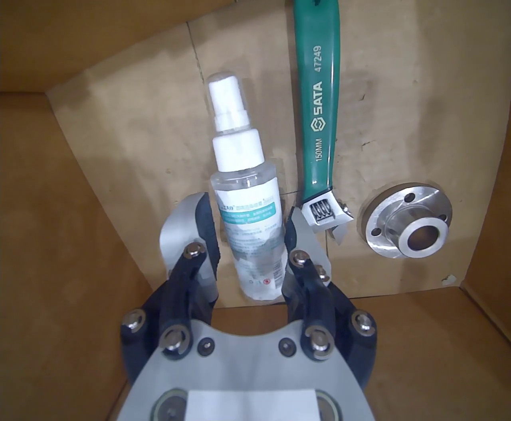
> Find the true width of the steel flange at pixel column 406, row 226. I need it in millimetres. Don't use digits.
fifty-eight millimetres
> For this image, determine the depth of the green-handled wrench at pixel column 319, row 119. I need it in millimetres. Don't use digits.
one hundred millimetres
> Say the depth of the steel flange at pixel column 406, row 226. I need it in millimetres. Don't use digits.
one hundred nine millimetres
